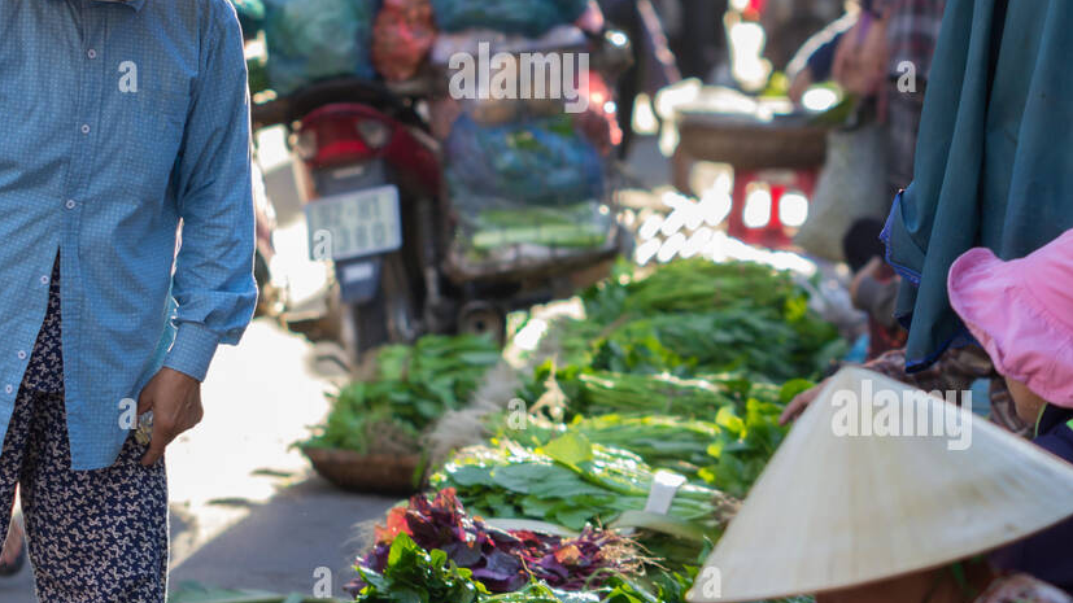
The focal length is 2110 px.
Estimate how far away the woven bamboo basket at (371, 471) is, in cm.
612.1
